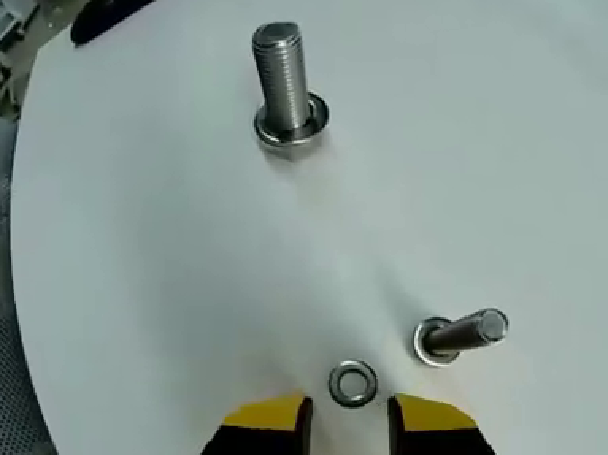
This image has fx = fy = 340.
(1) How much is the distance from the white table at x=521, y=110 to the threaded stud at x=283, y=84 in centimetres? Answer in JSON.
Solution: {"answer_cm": 14.9}
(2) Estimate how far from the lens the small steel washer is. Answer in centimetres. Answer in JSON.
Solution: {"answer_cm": 12.5}
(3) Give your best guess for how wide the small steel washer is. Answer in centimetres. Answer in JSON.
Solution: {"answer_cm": 1.9}
